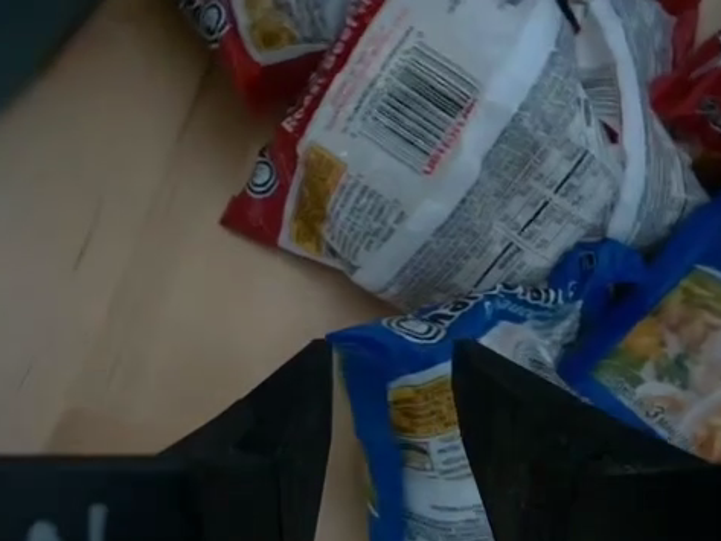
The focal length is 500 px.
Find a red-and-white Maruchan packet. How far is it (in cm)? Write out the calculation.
Position in the image: (436, 174)
Endpoints: (312, 78), (608, 215)
Apparent size = √((608 − 312)² + (215 − 78)²) = 326 px
True size ≈ 9.6 cm
Distance = focal length × true size / apparent size = 500 × 9.6 / 326 = 14.7 cm
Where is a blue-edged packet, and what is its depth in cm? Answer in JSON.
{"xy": [704, 363], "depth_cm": 15.7}
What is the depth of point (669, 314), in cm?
16.3
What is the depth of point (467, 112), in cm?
13.2
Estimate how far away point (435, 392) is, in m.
0.116
